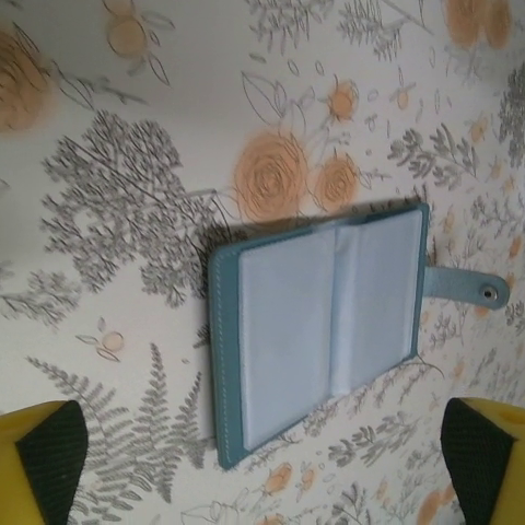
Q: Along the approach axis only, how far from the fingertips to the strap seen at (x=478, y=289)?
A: Looks like 15.9 centimetres.
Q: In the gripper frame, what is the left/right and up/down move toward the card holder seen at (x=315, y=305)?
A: Shift 2.7 centimetres right and 3.7 centimetres down.
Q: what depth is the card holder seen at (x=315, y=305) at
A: Roughly 20.6 centimetres.
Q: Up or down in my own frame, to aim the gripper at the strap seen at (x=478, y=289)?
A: Go down.
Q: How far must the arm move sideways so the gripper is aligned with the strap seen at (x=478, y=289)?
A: 13.5 centimetres right or so.
